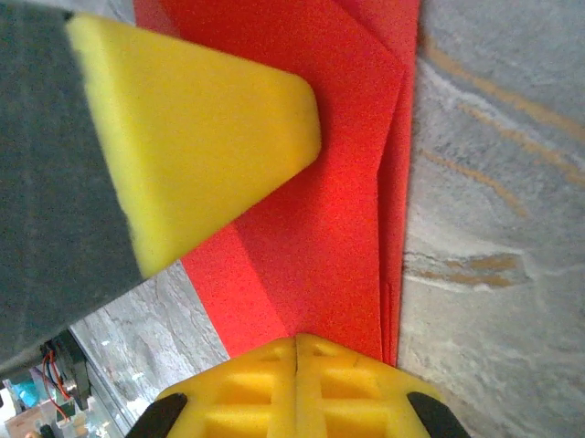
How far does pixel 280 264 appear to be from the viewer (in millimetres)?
91

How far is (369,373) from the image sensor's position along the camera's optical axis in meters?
0.071

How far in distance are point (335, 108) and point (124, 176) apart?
0.040 metres

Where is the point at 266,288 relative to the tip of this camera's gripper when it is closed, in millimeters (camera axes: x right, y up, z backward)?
(-9, 16, -4)

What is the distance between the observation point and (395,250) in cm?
6.7

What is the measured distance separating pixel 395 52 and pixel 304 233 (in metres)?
0.041

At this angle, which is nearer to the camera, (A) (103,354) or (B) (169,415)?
(B) (169,415)

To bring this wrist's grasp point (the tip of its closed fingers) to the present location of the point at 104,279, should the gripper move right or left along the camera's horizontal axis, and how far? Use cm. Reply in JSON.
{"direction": "left", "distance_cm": 2.9}

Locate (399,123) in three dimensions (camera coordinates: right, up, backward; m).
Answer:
(0.018, 0.016, -0.060)

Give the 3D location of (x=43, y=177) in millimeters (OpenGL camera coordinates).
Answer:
(-33, 6, -47)

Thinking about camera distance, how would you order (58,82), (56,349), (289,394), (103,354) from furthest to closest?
(56,349) > (103,354) > (289,394) > (58,82)

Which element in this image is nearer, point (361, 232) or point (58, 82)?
point (58, 82)

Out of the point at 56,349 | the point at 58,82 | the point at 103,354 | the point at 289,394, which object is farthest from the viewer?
the point at 56,349

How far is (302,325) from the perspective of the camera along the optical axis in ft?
0.299

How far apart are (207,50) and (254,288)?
67 mm

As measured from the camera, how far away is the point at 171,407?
0.197ft

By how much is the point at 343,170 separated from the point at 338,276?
2.4cm

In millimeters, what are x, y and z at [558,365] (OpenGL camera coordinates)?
(40, -22, -53)

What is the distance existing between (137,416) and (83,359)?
120mm

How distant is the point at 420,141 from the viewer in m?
0.060

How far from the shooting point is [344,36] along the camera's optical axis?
2.47 inches

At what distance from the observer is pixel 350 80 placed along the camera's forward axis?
64mm

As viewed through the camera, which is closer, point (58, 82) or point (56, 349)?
point (58, 82)

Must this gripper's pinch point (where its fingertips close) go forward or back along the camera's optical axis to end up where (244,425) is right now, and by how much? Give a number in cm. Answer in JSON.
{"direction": "back", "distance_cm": 3.4}

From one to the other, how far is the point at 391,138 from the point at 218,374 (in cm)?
5.6

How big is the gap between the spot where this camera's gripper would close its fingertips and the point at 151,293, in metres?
0.096

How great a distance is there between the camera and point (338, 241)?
0.075m
